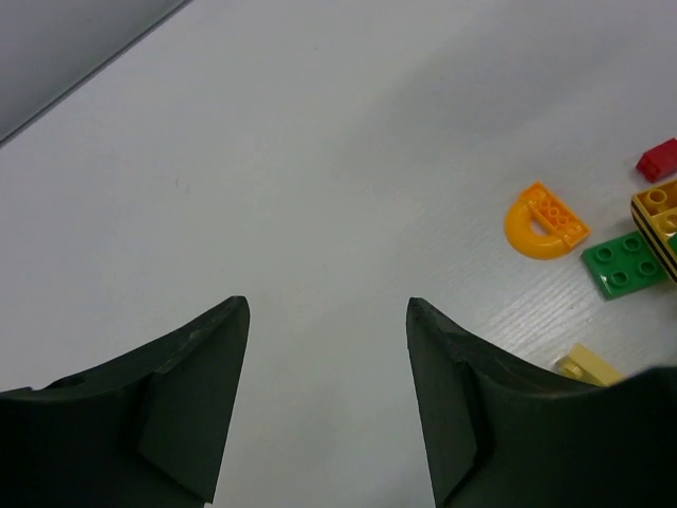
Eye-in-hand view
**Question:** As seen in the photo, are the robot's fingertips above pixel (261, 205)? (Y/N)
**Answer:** N

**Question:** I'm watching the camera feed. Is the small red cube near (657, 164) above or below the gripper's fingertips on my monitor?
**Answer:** above

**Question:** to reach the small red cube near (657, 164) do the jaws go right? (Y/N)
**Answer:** Y

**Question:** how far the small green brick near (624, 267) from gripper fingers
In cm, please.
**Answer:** 19.6

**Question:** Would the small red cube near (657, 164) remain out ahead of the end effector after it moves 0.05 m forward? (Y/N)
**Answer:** Y

